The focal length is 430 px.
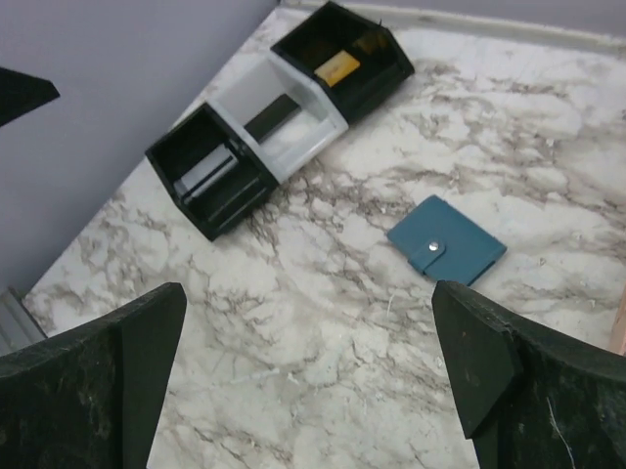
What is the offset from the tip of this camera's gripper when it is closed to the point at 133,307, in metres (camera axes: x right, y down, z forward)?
(-0.048, 0.001, -0.032)

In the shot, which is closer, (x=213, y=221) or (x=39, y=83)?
(x=39, y=83)

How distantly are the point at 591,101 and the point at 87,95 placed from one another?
727 mm

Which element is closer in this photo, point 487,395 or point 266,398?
point 487,395

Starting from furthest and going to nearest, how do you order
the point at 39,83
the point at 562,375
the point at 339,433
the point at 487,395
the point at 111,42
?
1. the point at 111,42
2. the point at 339,433
3. the point at 39,83
4. the point at 487,395
5. the point at 562,375

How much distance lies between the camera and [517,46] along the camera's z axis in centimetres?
55.9

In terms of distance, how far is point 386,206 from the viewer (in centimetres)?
51.8

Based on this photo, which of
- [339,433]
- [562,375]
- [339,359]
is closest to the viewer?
[562,375]

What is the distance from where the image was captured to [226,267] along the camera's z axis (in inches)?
22.45

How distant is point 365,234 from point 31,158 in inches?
21.36

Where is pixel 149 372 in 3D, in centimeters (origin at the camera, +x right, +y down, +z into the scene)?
(-4.6, 3.9, 12.0)

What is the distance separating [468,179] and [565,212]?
0.363 feet

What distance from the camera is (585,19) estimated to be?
0.520m

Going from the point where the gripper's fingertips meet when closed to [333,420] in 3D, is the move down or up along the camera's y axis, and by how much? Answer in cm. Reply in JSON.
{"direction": "down", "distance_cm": 16.8}

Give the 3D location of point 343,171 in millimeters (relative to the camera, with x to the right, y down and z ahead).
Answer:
(42, -85, 571)

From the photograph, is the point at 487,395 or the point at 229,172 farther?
the point at 229,172

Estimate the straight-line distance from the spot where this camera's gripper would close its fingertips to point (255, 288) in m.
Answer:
0.395

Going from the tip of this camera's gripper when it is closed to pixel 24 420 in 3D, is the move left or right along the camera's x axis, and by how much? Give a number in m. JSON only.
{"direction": "left", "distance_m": 0.046}

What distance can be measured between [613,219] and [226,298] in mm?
443

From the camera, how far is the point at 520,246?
16.98 inches

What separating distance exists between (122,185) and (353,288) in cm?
48.3

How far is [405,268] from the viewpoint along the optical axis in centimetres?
47.0

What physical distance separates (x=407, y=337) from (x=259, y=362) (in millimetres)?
171

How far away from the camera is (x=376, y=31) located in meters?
0.573

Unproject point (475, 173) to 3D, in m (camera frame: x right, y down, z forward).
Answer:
(0.192, -0.072, 0.493)

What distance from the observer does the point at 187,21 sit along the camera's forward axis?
76.9cm

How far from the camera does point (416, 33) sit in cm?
64.7
